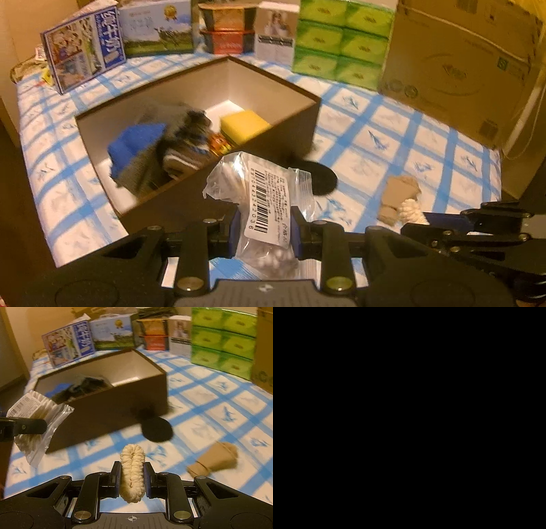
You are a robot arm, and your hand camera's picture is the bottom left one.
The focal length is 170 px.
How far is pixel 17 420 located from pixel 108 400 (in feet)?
0.75

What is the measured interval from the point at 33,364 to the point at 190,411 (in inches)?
48.90

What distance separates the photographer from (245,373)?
20.26 inches

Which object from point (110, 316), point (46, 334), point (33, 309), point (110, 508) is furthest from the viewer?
point (33, 309)

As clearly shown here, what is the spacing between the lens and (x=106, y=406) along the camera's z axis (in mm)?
365

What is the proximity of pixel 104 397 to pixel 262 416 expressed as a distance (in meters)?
0.41

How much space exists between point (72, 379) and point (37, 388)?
0.12 meters

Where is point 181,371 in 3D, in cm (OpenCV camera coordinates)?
(17.0, -17.5, 61.2)

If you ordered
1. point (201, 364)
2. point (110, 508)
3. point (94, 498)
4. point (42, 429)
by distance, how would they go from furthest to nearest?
point (201, 364)
point (110, 508)
point (42, 429)
point (94, 498)

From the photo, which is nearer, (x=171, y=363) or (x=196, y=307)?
(x=196, y=307)

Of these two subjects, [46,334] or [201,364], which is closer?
[201,364]

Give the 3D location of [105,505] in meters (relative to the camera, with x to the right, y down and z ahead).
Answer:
(-0.054, 0.154, 0.269)

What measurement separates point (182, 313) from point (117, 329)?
0.85m

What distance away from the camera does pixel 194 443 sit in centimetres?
35.0

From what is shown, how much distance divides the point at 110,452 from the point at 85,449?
65 millimetres

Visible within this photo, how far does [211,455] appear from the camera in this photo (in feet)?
0.96

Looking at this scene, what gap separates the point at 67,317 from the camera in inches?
53.01

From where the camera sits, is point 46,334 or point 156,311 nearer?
point 46,334

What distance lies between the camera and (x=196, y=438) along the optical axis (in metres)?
0.36

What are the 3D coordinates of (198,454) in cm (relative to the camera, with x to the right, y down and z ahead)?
(12.6, 7.3, 32.6)

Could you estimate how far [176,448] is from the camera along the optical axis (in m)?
0.35

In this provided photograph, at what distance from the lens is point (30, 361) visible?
1.47 m

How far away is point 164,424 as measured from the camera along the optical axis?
0.40 metres
